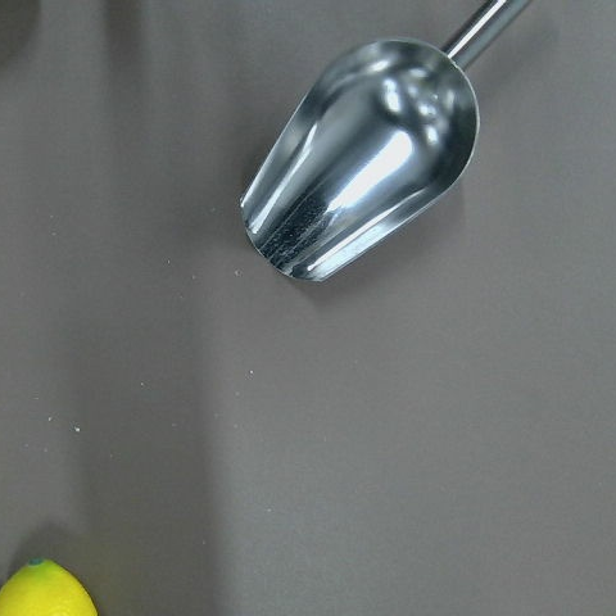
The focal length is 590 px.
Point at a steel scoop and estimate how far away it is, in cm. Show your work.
Pixel: (362, 159)
Opposite edges: (322, 74), (459, 177)
Apparent span = √((459 - 322)² + (177 - 74)²) = 171 px
Real span ≈ 9.6 cm
Depth = focal length · real span / apparent span = 590 · 9.6 / 171 = 33.1 cm
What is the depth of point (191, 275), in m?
0.374
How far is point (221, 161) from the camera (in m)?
0.374
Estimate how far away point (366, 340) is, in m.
0.364
